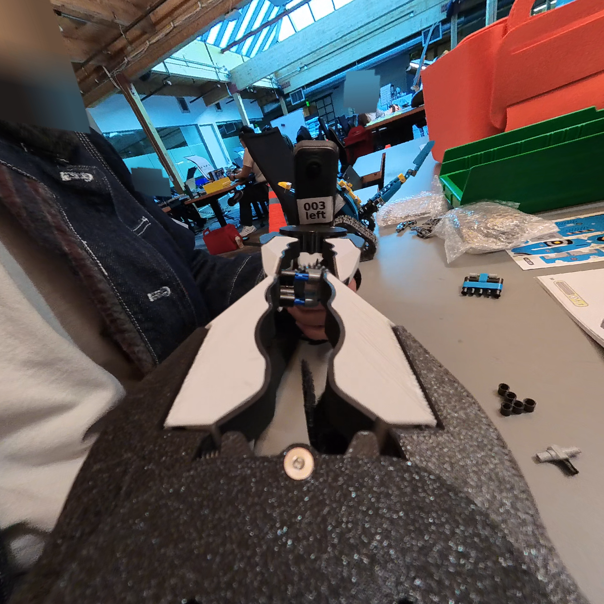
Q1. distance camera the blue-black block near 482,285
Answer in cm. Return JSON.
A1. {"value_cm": 30.8}

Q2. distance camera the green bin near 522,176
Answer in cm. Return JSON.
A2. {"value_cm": 39.2}

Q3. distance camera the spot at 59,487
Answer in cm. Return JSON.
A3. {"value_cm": 19.7}

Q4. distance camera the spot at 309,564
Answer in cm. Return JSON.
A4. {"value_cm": 3.9}

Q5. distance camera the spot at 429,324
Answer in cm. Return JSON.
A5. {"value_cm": 29.7}

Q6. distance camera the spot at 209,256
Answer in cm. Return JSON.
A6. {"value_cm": 45.1}

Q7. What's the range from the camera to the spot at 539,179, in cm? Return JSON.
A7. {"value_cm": 39.1}

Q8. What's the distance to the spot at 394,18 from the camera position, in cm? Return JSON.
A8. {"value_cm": 473.1}

